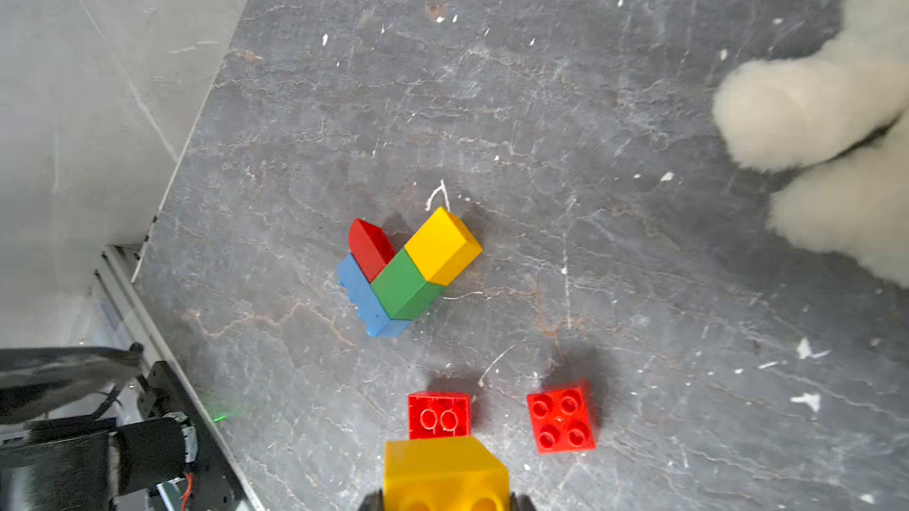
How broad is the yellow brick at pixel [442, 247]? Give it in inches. About 1.7 in
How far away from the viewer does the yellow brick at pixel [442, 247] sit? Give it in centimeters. About 24.7 cm
